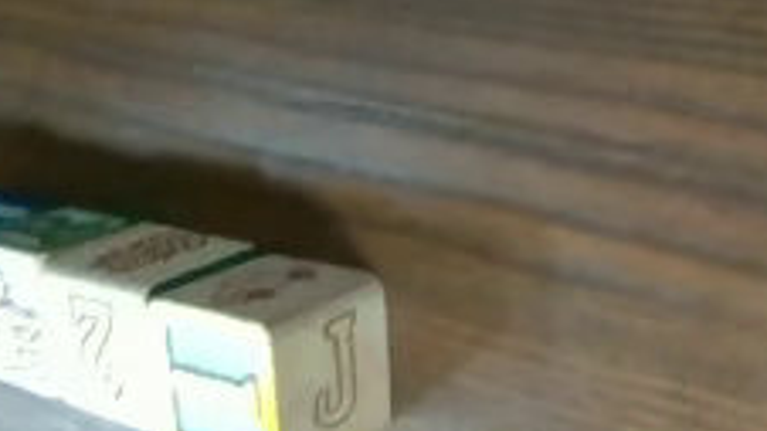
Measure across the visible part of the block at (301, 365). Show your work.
Physical span ≈ 3.9 cm
Edge pixels: (168, 381), (387, 356)
Span in the image = √((387 - 168)² + (381 - 356)²) = 220 px
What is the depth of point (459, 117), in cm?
18.0
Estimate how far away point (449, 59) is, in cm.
17.8
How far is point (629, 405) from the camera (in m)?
0.176
